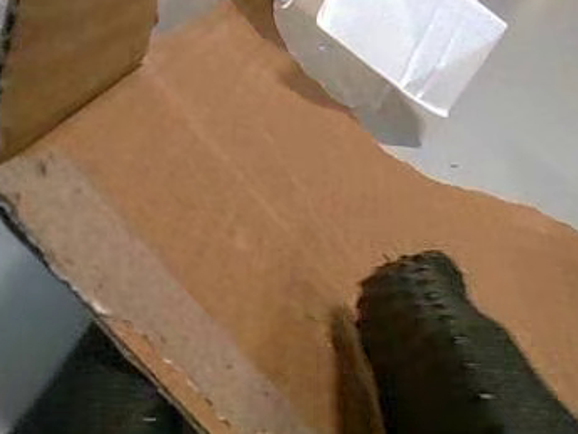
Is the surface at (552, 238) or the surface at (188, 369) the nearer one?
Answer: surface at (188, 369)
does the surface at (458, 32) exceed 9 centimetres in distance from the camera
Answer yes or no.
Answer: Yes.
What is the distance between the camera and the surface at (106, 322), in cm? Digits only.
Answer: 7.2
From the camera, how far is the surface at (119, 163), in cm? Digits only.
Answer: 8.5
